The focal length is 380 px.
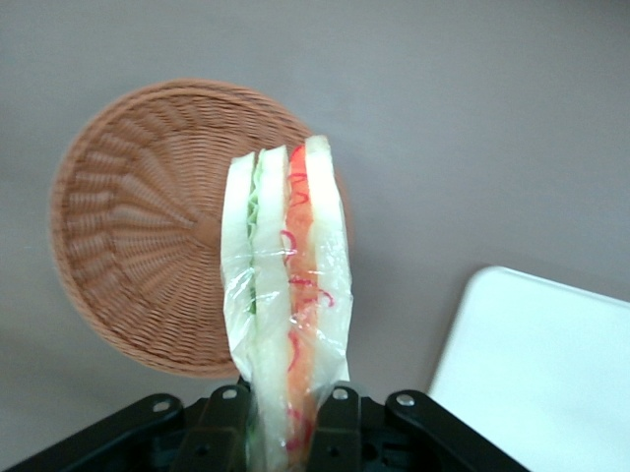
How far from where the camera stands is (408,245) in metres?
0.427

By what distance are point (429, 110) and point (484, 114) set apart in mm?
60

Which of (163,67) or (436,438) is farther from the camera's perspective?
(163,67)

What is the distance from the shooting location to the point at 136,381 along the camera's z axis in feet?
1.479

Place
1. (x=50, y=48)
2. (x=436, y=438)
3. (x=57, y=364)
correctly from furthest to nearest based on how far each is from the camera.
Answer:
(x=57, y=364) → (x=50, y=48) → (x=436, y=438)

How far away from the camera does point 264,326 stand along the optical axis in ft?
0.434

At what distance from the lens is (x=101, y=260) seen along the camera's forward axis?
0.404 meters

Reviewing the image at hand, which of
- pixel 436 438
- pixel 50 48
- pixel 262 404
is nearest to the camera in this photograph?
pixel 436 438

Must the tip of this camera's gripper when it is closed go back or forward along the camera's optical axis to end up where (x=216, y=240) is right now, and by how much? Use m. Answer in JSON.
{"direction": "forward", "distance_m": 0.246}

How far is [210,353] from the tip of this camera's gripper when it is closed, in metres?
0.270

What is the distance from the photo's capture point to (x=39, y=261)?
16.77 inches

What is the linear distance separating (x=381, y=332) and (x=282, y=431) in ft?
1.128

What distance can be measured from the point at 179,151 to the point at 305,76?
0.153m

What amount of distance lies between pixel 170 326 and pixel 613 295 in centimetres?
50.6

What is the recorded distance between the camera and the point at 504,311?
43.9 cm

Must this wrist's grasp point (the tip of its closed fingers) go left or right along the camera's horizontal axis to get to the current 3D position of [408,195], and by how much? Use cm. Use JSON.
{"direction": "right", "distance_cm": 11.1}

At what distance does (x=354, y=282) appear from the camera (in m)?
0.434

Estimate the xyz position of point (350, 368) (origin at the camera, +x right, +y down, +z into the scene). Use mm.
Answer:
(39, 150, 450)

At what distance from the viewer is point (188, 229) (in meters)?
0.410

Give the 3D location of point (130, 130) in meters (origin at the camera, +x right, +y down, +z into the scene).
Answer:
(-0.184, -0.109, 0.372)

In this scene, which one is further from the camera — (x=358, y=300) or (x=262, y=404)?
(x=358, y=300)

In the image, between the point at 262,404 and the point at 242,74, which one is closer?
the point at 262,404

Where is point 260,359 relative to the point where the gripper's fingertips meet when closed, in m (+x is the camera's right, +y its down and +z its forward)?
(-0.007, -0.013, -0.037)

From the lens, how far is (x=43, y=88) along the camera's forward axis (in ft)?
1.300

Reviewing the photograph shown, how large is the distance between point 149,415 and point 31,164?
0.421 metres

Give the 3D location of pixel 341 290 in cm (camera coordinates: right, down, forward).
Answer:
(0.8, 1.8, 13.9)

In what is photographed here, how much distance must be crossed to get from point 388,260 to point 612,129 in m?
0.278
